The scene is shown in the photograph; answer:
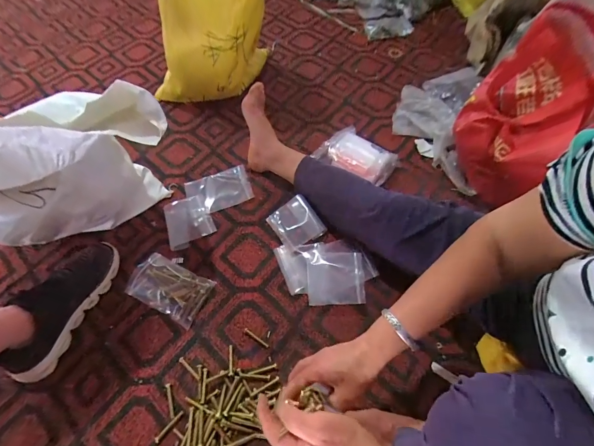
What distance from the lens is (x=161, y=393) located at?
511mm

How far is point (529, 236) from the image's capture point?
311 mm

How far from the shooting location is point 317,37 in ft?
3.378

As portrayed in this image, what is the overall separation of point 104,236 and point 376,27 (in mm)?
1084

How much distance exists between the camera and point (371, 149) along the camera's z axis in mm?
705

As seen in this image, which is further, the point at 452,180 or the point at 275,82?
the point at 275,82

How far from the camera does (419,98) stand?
80.9cm

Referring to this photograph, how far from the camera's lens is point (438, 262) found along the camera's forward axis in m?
0.367

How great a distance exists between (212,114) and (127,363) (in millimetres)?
621

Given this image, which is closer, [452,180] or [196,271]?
[196,271]

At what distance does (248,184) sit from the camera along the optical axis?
2.275ft

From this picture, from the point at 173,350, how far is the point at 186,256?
0.179m

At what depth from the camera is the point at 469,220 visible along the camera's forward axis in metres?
0.491

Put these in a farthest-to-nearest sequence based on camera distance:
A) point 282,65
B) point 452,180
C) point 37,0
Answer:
point 37,0 → point 282,65 → point 452,180

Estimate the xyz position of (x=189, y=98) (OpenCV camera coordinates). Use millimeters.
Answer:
(-301, -347, 829)

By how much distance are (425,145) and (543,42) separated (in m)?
0.277

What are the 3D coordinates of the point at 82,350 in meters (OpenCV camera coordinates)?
(-0.393, 0.234, 0.543)

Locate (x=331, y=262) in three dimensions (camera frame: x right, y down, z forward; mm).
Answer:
(67, 77, 585)

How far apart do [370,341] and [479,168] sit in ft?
1.573

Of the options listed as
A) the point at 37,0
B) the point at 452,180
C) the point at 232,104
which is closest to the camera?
the point at 452,180

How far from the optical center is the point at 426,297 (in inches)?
13.66

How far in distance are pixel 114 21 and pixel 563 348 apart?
1.386 meters

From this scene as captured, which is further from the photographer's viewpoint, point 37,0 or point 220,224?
point 37,0
